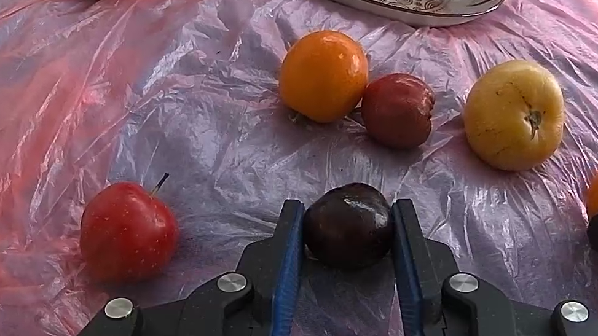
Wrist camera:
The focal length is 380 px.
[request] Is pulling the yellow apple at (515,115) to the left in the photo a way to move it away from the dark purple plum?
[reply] no
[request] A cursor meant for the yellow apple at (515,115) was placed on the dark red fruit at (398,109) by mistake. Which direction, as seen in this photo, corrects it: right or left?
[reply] right
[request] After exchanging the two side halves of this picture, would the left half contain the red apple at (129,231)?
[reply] no
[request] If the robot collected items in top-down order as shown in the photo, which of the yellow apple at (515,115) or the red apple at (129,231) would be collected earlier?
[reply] the yellow apple
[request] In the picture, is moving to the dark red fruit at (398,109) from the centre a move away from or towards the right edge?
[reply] towards
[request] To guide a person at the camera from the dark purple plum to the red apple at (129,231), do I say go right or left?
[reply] left
